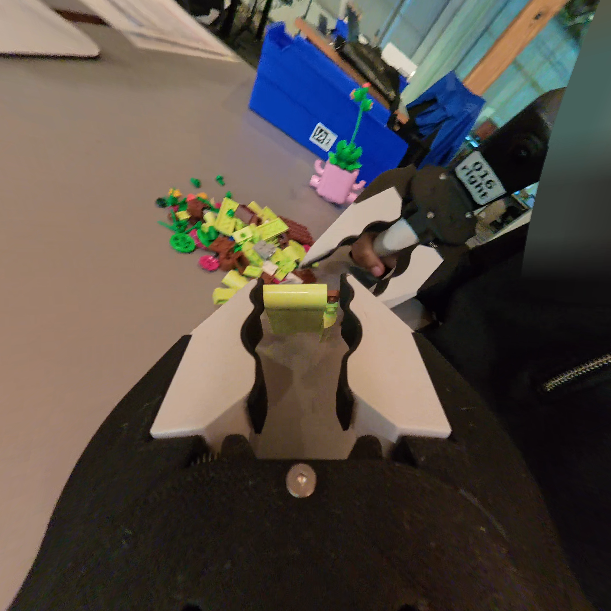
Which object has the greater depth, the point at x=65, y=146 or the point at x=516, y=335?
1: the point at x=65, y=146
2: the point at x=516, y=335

2

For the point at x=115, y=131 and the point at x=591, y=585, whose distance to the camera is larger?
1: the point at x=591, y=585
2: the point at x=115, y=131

2

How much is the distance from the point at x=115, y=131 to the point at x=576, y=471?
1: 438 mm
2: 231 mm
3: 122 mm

1

